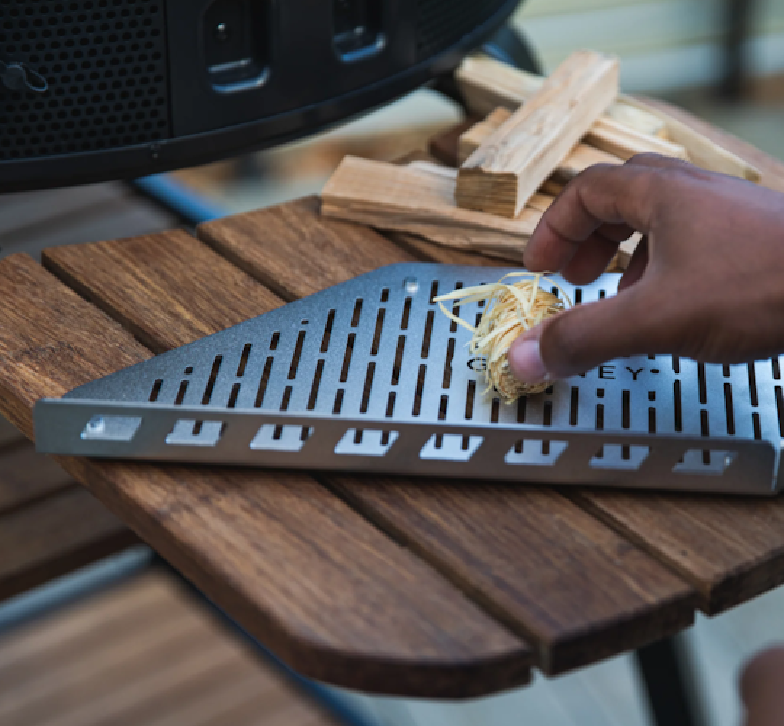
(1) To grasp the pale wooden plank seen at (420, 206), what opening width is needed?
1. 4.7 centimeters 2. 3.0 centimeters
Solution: 2
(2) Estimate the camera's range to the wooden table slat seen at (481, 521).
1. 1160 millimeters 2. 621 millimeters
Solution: 2
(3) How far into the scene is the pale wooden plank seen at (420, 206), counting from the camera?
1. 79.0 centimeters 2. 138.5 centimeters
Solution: 1
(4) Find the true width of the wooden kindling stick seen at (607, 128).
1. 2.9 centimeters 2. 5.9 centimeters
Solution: 1
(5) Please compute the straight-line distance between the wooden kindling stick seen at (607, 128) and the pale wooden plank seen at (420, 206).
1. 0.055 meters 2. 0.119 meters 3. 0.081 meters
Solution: 2
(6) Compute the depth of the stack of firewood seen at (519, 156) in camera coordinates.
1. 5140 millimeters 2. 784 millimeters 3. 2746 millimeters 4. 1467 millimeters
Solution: 2
